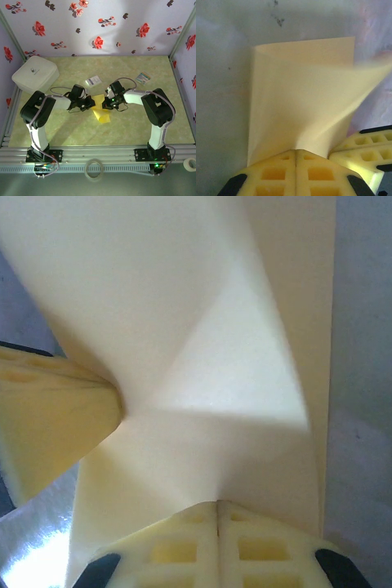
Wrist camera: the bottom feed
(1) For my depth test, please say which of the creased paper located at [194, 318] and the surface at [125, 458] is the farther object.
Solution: The surface at [125, 458]
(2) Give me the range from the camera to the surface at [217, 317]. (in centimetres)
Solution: 7.7 cm
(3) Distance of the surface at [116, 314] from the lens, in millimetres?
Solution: 102 mm
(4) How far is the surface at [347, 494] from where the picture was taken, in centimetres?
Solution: 6.7 cm
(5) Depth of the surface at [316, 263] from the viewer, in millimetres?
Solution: 60 mm
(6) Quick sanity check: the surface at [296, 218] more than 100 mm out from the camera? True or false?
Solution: False
